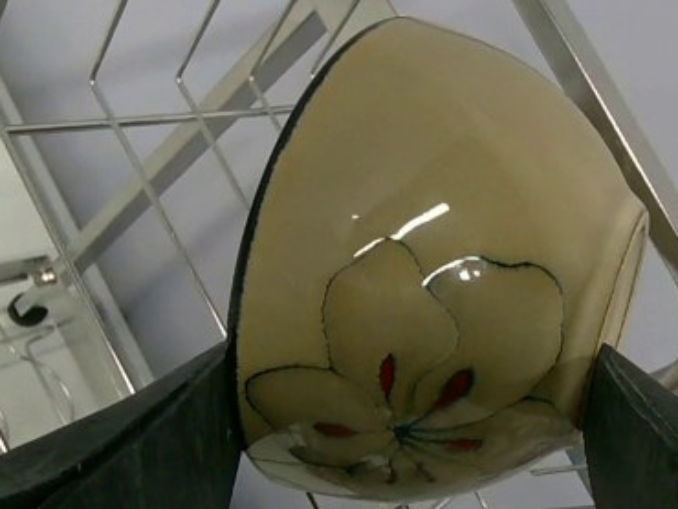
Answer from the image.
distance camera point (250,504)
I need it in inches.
21.2 inches
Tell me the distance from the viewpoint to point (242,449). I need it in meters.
0.137 meters
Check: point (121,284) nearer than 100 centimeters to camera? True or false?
true
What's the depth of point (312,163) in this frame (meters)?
0.123 meters
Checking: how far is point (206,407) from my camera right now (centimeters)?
11.9 centimeters
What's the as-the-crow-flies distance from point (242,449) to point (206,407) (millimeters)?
21 millimeters
